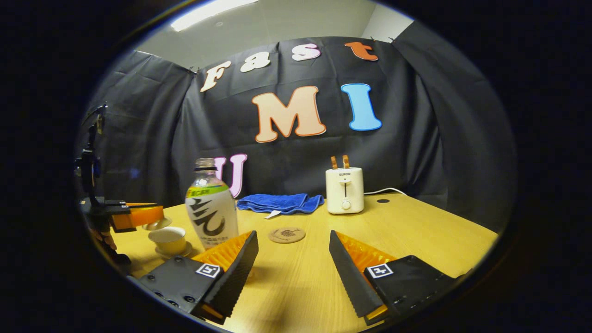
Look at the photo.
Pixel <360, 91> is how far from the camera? 811 millimetres
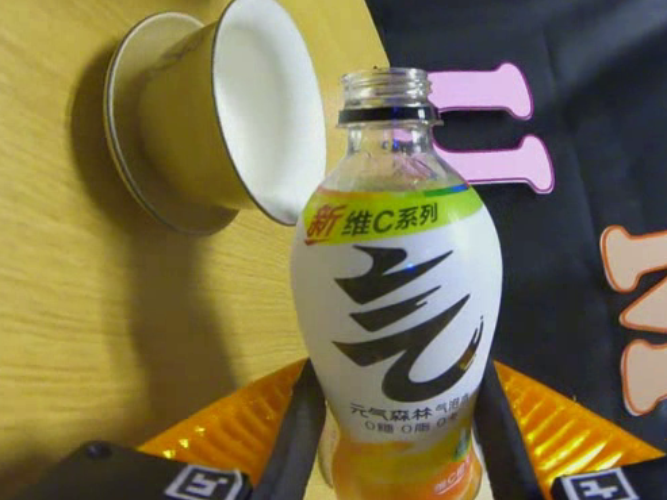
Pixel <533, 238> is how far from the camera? 802 millimetres
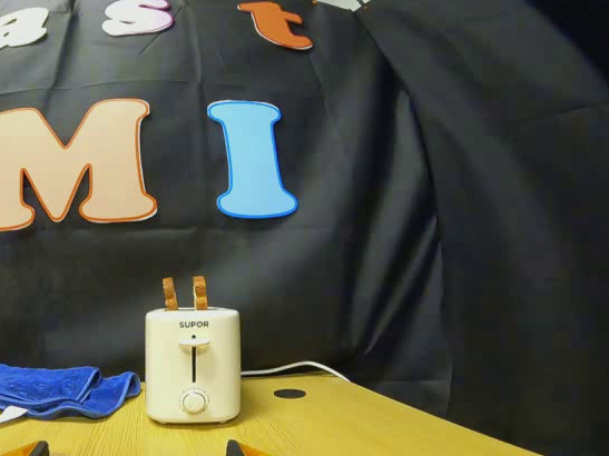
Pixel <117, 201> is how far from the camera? 772 millimetres
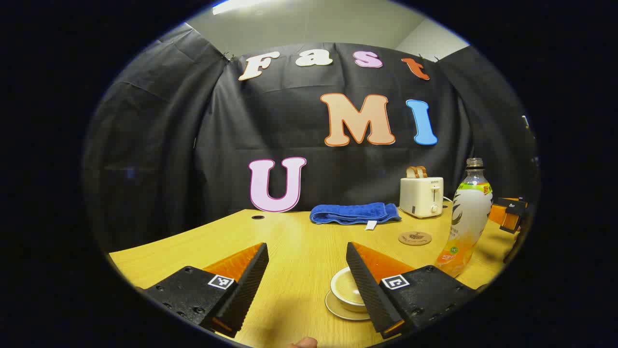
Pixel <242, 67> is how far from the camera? 999 millimetres
